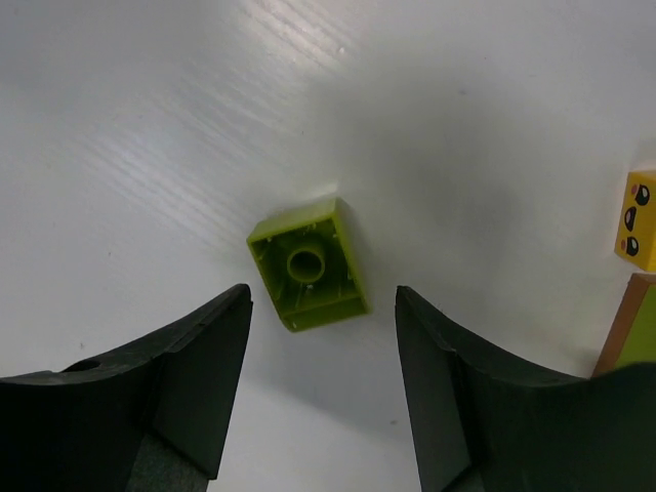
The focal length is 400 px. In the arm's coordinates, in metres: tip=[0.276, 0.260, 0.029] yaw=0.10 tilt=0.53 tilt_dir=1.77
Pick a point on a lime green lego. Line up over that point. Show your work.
Lime green lego: at (301, 250)
Going straight down, the gripper lands at: (321, 294)
Error right in the picture: about -0.005 m
Error up in the picture: about 0.021 m
Picture right, in the arm's axes = (cos(yaw), sin(yaw)) = (cos(0.10), sin(0.10)) = (0.995, 0.100)
Picture up, in the arm's axes = (-sin(yaw), cos(yaw)) = (-0.100, 0.995)
Move = error right * picture right + error up * picture up = -0.005 * (0.995, 0.100) + 0.021 * (-0.100, 0.995) = (-0.007, 0.020) m
Target = tip + move = (0.276, 0.260) + (-0.007, 0.020) = (0.269, 0.280) m
Distance to move = sqrt((-0.007)^2 + 0.020^2) = 0.021 m
Lined up to begin with (within 0.02 m)? 0.021 >= 0.02, so no
